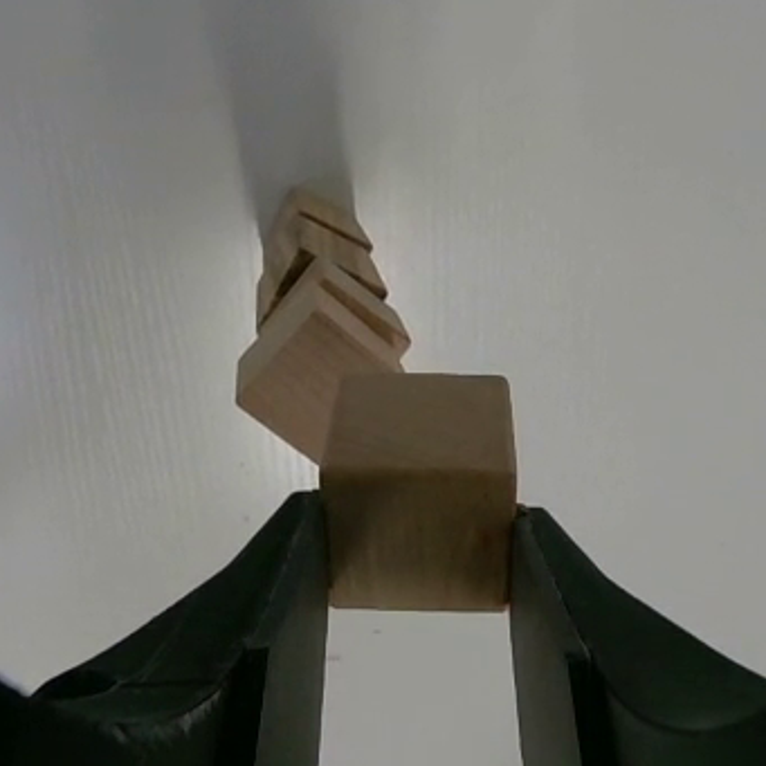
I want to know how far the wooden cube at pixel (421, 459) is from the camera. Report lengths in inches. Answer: Estimated at 5.3in.
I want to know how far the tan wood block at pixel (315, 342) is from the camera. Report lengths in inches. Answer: Estimated at 8.2in.
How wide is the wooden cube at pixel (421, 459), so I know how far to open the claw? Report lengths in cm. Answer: Looks like 2.9cm.
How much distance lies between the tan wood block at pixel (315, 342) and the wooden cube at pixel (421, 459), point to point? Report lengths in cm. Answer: I'd say 8.0cm.
